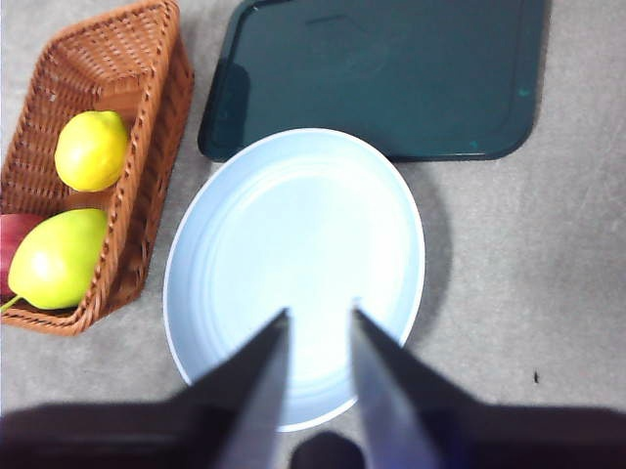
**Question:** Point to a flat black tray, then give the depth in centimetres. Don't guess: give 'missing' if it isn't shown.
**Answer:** 392,67, 31.9 cm

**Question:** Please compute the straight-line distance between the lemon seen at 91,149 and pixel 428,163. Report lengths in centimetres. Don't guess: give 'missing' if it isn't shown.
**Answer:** Roughly 27.6 cm.

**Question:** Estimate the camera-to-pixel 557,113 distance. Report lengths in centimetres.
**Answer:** Roughly 26.2 cm.

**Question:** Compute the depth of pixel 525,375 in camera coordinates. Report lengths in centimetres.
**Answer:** Roughly 23.2 cm from the viewpoint.

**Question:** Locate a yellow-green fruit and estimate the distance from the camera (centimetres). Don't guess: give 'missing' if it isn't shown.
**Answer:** 57,258, 32.4 cm

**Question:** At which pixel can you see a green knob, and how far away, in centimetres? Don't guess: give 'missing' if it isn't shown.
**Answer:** missing

